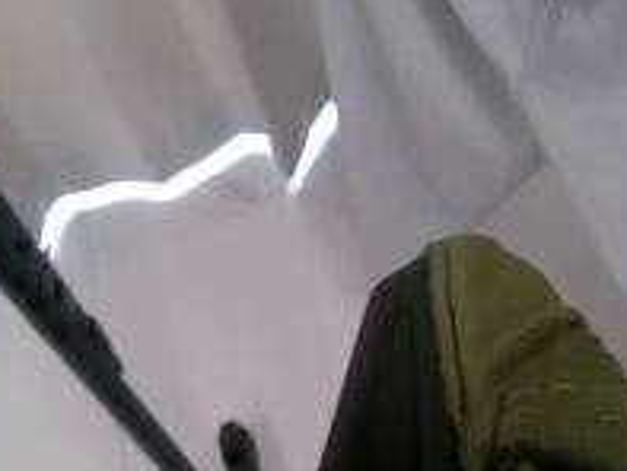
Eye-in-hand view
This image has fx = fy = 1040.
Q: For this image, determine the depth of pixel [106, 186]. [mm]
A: 1510 mm
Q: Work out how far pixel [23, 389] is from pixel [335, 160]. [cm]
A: 52.2 cm
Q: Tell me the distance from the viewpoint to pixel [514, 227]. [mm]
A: 1332 mm
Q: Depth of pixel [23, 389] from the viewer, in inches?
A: 53.4 in
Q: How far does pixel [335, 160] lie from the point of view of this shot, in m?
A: 1.469 m
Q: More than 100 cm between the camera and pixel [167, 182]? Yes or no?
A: yes
